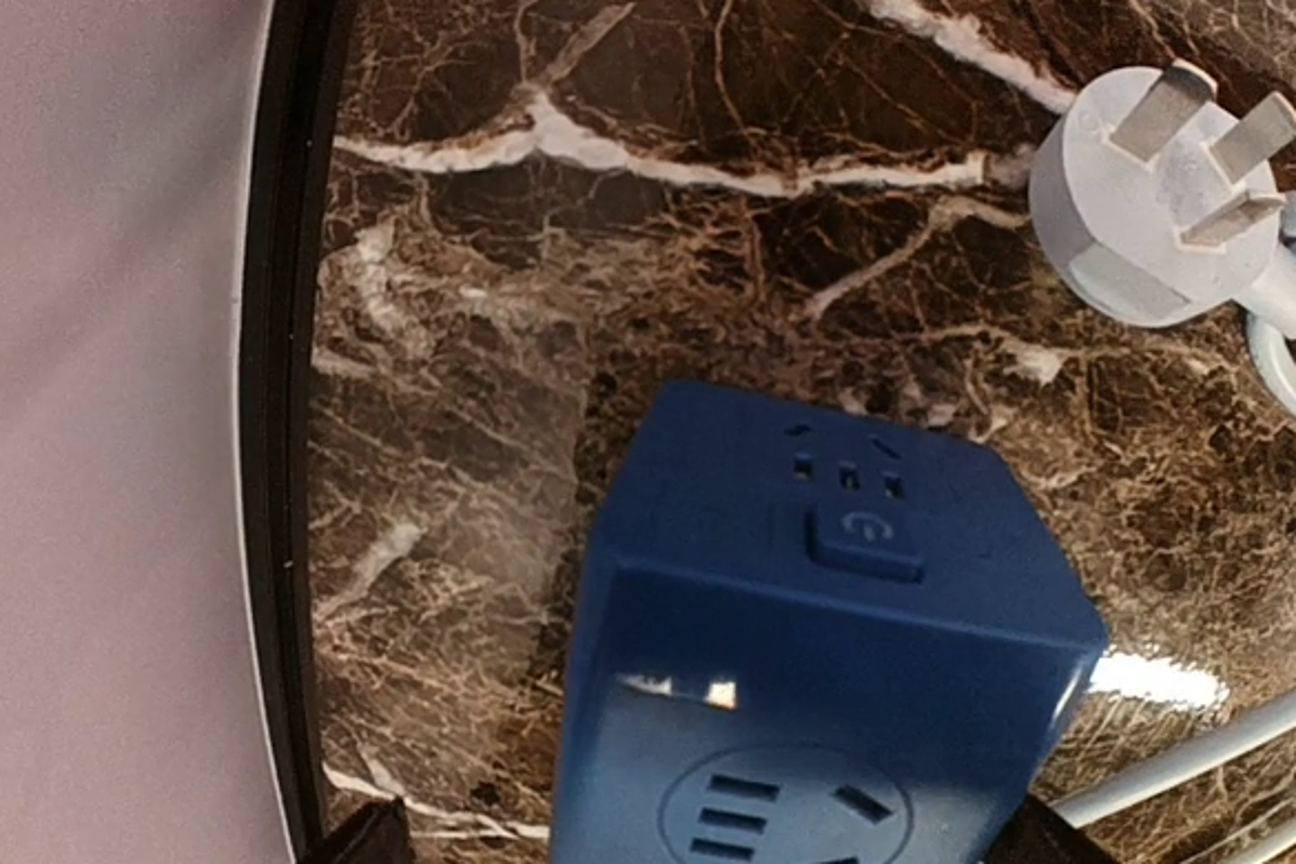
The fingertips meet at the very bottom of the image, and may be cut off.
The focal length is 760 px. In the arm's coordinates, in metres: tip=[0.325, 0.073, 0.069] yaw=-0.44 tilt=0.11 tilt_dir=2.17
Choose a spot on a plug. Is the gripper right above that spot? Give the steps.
Plug: pixel (838, 639)
Going straight down, the gripper lands at: (709, 850)
Error right in the image ~ 0.013 m
Error up in the image ~ 0.039 m
Image right, in the arm's axes = (cos(yaw), sin(yaw)) = (cos(-0.44), sin(-0.44)) = (0.905, -0.426)
Image up, in the arm's axes = (-sin(yaw), cos(yaw)) = (0.426, 0.905)
Move = error right * image right + error up * image up = 0.013 * (0.905, -0.426) + 0.039 * (0.426, 0.905) = (0.028, 0.030) m
Target = tip + move = (0.325, 0.073) + (0.028, 0.030) = (0.353, 0.103) m
Distance to move = sqrt(0.028**2 + 0.030**2) = 0.041 m
Lined up (within 0.02 m)? 0.041 >= 0.02, so no
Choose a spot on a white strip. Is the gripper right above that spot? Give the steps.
White strip: pixel (958, 36)
Going straight down, the gripper lands at: (709, 850)
Error right in the image ~ 0.036 m
Error up in the image ~ 0.107 m
Image right, in the arm's axes = (cos(yaw), sin(yaw)) = (cos(-0.44), sin(-0.44)) = (0.905, -0.426)
Image up, in the arm's axes = (-sin(yaw), cos(yaw)) = (0.426, 0.905)
Move = error right * image right + error up * image up = 0.036 * (0.905, -0.426) + 0.107 * (0.426, 0.905) = (0.078, 0.081) m
Target = tip + move = (0.325, 0.073) + (0.078, 0.081) = (0.403, 0.154) m
Distance to move = sqrt(0.078**2 + 0.081**2) = 0.112 m
Lined up (within 0.02 m)? 0.112 >= 0.02, so no
